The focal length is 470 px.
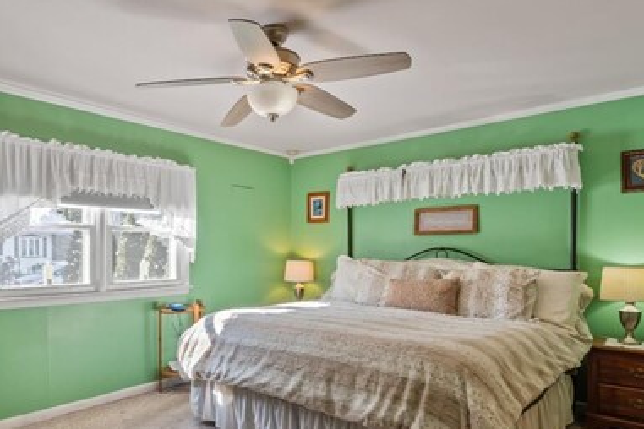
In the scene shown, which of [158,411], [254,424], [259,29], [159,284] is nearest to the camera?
[259,29]

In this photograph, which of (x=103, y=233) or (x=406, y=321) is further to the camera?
(x=103, y=233)

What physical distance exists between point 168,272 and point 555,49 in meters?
3.49

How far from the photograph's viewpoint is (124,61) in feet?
9.56

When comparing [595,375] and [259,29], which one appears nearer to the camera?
[259,29]

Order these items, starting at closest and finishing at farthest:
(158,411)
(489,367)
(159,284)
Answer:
(489,367) < (158,411) < (159,284)

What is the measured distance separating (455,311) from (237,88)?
7.74 feet

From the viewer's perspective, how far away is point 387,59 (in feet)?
7.42

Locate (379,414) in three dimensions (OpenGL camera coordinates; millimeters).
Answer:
(275, -1002, -2323)

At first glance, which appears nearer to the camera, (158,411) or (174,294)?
(158,411)

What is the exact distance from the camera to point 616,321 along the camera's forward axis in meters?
3.74

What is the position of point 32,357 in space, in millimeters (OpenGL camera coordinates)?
(-2166, -1069, -3223)

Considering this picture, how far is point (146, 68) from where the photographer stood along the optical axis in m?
3.03

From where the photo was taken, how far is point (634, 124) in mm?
3823

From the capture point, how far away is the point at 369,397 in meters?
2.40

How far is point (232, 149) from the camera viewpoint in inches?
197

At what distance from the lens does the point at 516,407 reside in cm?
234

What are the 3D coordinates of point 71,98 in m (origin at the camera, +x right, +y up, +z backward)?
(-1.98, 0.91, -3.56)

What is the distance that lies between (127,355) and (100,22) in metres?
2.71

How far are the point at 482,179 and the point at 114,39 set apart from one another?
125 inches

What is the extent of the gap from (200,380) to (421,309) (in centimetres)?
178

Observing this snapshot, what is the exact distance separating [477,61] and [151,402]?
3.53m

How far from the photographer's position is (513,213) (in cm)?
428
